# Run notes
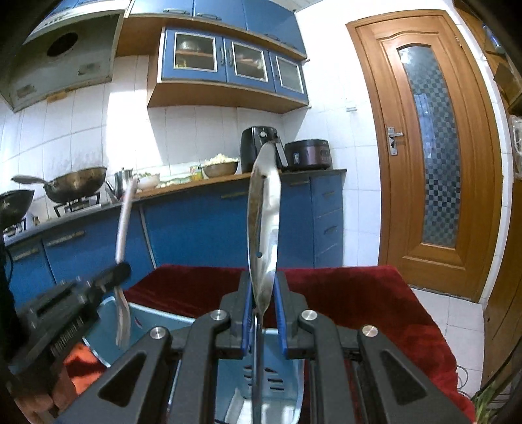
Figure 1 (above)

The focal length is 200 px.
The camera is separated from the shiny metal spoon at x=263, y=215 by 123 mm.
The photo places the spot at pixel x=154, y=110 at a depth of 906 mm.
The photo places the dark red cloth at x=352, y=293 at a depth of 288 mm.
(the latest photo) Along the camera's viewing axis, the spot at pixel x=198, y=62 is 729 mm out.
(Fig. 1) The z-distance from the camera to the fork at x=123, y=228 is 158 mm.
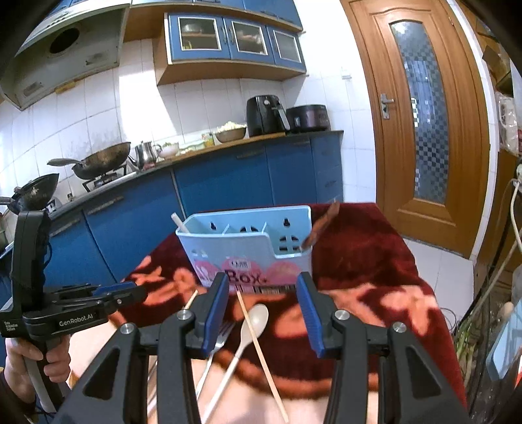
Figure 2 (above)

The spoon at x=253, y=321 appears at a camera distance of 226 mm.
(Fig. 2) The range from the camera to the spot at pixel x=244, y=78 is 1243 mm.
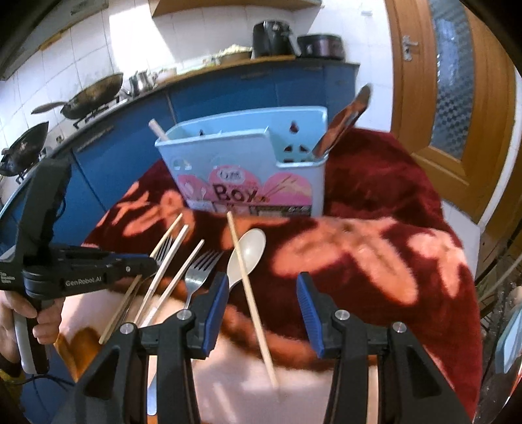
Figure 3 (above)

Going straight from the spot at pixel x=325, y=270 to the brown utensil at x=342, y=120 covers 125 mm.
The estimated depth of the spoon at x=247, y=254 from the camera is 184 mm.
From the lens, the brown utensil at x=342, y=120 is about 123 mm away.
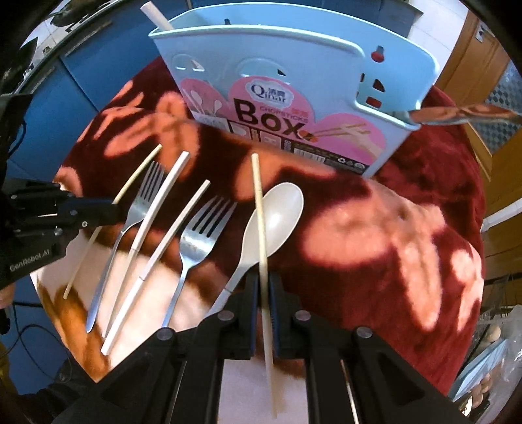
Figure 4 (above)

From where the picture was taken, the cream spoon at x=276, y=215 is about 128 mm away.
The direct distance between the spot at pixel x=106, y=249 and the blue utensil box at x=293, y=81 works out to 190 mm.
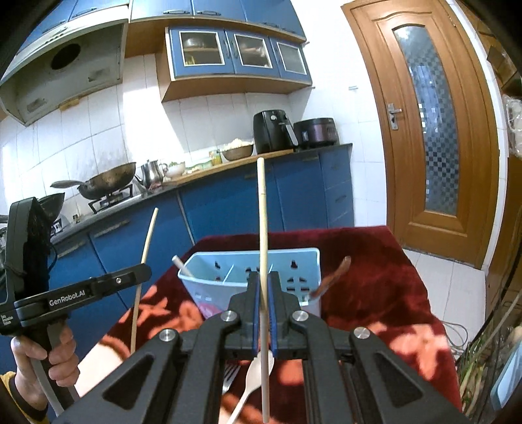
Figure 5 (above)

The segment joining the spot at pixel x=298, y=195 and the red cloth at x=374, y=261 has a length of 775 mm.
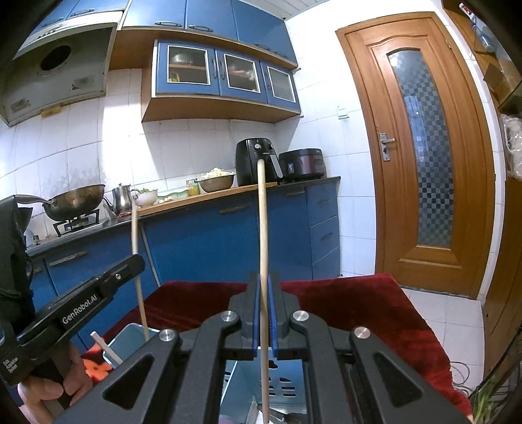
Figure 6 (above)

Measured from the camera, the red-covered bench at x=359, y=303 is 300 mm away.
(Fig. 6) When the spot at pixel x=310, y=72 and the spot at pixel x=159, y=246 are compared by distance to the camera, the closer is the spot at pixel x=159, y=246.
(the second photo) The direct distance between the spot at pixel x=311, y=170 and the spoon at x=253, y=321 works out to 1137 mm.
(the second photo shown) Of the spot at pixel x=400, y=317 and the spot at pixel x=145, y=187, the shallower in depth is the spot at pixel x=400, y=317.
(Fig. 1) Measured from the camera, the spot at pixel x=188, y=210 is 649 mm away.
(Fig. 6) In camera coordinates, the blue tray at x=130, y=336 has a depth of 159 mm.
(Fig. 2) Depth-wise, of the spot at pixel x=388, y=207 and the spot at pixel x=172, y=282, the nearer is the spot at pixel x=172, y=282.
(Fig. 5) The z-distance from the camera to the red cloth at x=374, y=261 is 341 mm.
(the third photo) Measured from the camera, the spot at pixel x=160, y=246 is 210 mm away.
